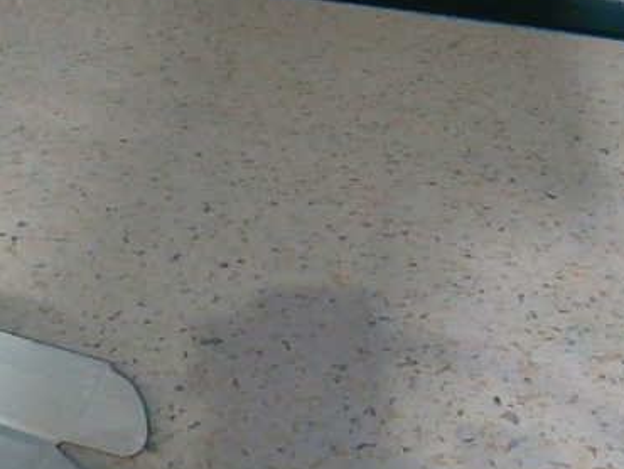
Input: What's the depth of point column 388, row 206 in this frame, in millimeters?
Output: 282
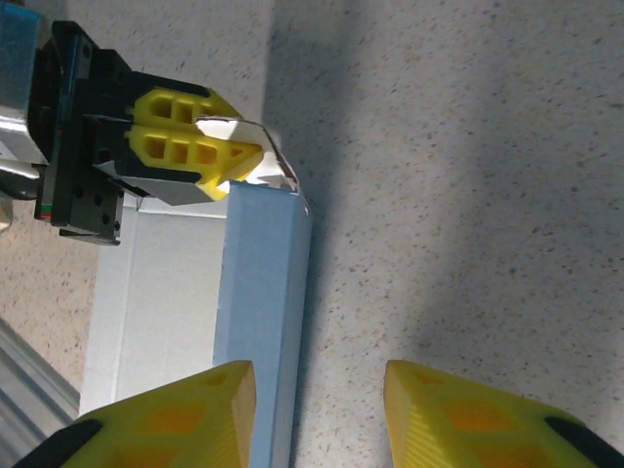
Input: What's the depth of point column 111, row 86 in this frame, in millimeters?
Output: 176
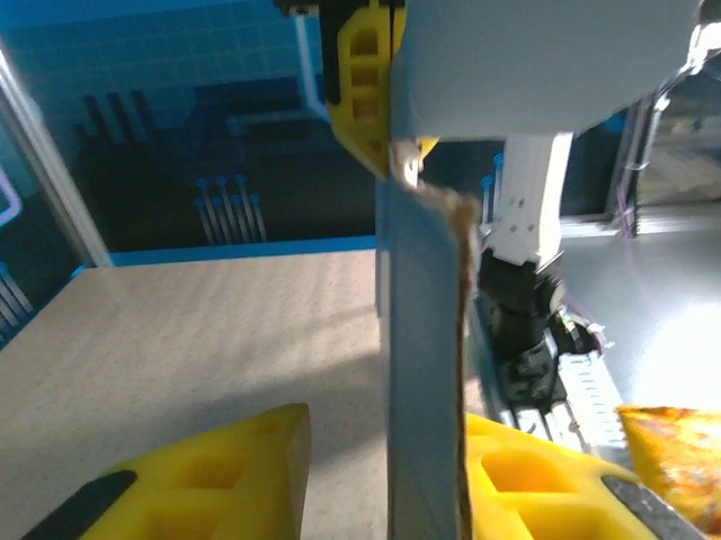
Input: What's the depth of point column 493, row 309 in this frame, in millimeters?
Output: 537
